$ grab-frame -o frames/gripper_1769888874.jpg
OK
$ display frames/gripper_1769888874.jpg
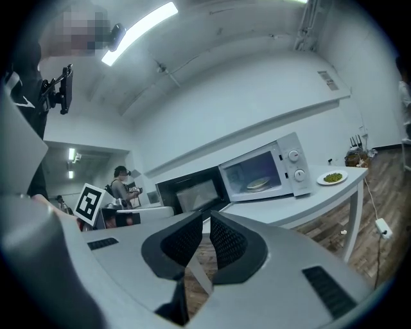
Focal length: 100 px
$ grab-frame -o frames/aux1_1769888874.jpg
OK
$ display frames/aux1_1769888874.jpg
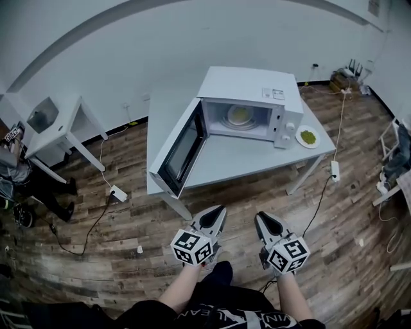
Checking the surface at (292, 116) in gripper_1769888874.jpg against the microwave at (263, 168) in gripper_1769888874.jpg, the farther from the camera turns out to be the surface at (292, 116) in gripper_1769888874.jpg.
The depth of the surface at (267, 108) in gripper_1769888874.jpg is 1.35 meters.
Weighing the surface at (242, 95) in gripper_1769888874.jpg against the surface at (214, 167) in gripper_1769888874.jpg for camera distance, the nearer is the surface at (214, 167) in gripper_1769888874.jpg.
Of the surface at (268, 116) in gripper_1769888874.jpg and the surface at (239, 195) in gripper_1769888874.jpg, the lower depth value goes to the surface at (239, 195) in gripper_1769888874.jpg.
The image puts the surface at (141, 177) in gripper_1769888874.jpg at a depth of 2.06 meters.
